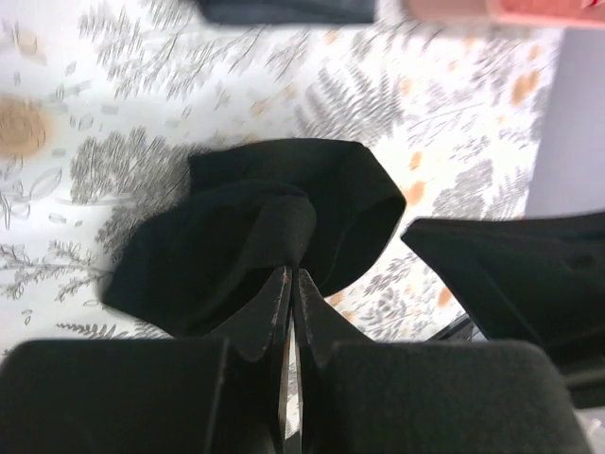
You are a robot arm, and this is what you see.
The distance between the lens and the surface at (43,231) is 21 centimetres.
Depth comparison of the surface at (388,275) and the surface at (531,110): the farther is the surface at (531,110).
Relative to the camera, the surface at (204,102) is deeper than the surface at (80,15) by 5 centimetres.
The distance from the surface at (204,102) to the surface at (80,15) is 8 centimetres.
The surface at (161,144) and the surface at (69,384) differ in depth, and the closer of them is the surface at (69,384).
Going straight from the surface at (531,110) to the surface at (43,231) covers 63 centimetres.
